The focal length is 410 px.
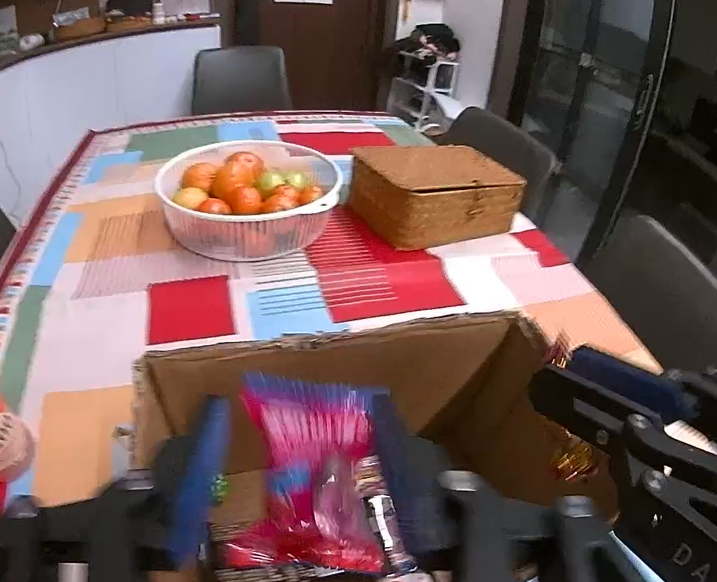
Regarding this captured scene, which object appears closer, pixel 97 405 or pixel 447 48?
pixel 97 405

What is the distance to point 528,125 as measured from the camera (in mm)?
1732

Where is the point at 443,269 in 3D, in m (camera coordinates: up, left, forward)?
(0.028, -0.113, 0.531)

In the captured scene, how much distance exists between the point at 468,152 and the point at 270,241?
1.290ft

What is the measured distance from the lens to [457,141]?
3.099ft

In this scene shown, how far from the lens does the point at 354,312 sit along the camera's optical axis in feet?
1.467

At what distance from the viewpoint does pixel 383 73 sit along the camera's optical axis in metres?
2.135

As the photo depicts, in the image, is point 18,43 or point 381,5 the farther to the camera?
point 381,5

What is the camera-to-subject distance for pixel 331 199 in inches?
19.27

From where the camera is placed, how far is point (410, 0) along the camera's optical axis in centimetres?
185.9

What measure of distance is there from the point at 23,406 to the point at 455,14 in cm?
244.1

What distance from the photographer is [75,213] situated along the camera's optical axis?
540 millimetres

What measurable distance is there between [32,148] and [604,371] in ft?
6.401

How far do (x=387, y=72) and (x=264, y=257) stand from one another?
2.070m

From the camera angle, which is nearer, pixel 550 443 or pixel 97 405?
pixel 550 443

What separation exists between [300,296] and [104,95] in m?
1.682

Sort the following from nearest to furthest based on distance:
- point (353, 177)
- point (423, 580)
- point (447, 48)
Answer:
point (423, 580)
point (353, 177)
point (447, 48)

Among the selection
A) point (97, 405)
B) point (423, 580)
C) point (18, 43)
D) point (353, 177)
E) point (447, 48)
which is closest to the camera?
point (423, 580)

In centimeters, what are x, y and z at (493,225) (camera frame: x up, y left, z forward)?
(10.3, -21.8, 61.8)

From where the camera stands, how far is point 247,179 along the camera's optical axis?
1.762 ft

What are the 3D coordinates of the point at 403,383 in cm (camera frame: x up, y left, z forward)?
(-5.9, -3.0, 25.4)

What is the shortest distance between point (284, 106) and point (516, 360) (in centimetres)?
150.7

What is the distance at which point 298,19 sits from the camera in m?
1.911
